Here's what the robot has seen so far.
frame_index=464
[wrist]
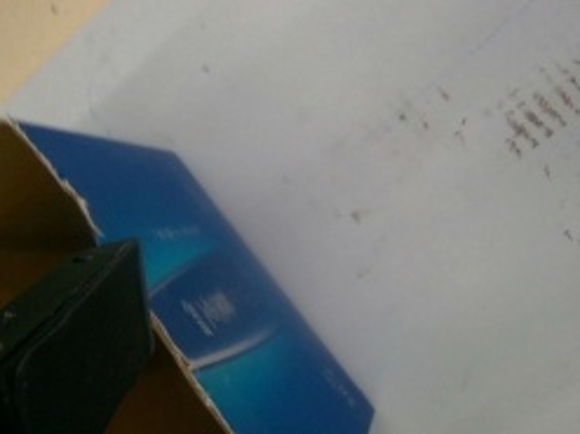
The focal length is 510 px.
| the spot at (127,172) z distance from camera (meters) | 0.305 |
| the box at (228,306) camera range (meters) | 0.295 |
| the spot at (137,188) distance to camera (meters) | 0.298 |
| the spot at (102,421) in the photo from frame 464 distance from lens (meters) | 0.080 |
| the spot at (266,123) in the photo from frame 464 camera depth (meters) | 0.376 |
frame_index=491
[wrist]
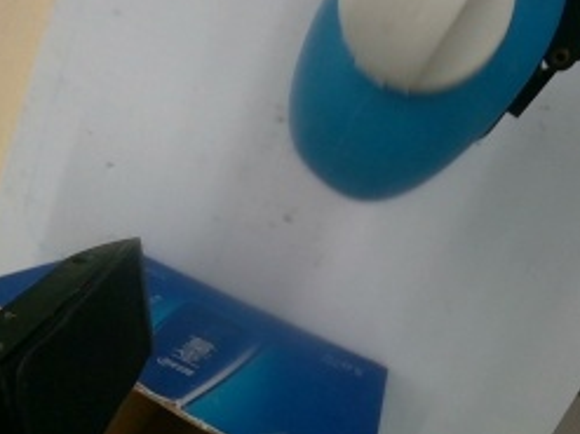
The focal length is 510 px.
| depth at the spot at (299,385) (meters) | 0.323 |
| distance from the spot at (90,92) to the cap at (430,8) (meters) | 0.394 |
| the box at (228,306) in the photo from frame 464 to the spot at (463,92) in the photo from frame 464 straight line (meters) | 0.209 |
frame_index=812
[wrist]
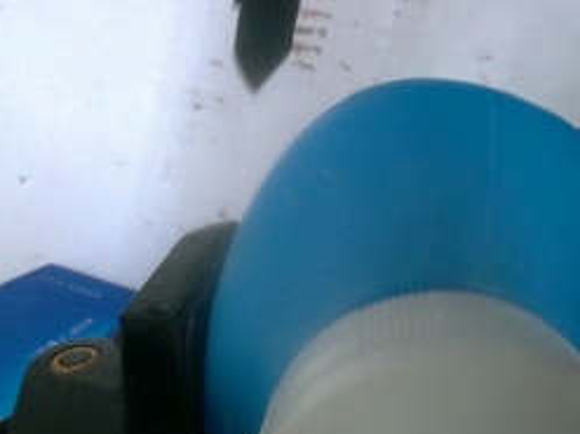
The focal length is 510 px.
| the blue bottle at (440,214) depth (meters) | 0.076 |
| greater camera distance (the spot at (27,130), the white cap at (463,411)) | spot at (27,130) |
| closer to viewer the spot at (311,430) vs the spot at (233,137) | spot at (311,430) |
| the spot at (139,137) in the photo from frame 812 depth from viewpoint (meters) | 0.370 |
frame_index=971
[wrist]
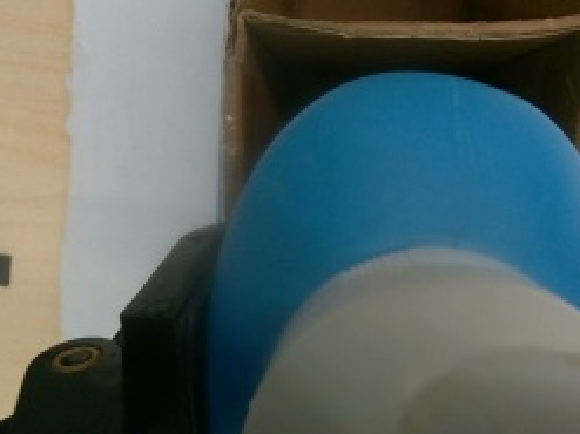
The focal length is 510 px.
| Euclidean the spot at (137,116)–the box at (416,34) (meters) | 0.218 |
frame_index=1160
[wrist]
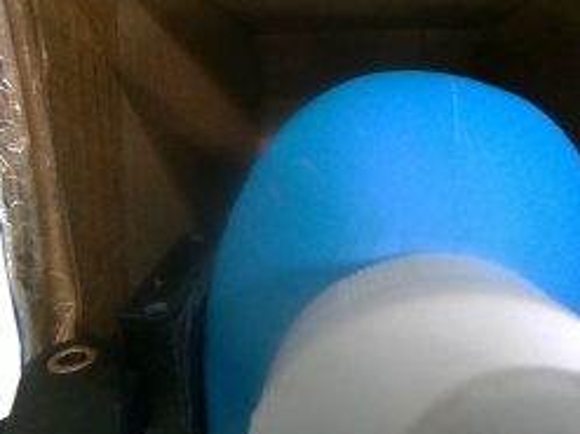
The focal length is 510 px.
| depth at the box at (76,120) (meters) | 0.074 |
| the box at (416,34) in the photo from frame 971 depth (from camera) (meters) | 0.132 |
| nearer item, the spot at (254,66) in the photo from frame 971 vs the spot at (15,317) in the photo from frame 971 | spot at (254,66) in the photo from frame 971 |
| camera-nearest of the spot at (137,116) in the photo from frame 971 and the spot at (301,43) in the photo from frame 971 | spot at (301,43) in the photo from frame 971 |
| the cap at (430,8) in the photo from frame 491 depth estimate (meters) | 0.087 |
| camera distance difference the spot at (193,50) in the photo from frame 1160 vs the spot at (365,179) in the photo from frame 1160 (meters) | 0.056 |
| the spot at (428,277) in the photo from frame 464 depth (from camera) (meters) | 0.354 |
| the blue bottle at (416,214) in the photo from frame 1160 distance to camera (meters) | 0.071 |
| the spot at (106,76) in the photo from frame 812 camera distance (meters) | 0.365 |
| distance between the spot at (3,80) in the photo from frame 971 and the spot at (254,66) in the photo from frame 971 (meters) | 0.248 |
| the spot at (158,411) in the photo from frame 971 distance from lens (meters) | 0.087 |
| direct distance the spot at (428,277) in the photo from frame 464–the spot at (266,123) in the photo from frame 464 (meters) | 0.162 |
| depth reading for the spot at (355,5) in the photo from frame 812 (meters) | 0.323 |
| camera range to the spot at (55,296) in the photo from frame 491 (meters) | 0.075 |
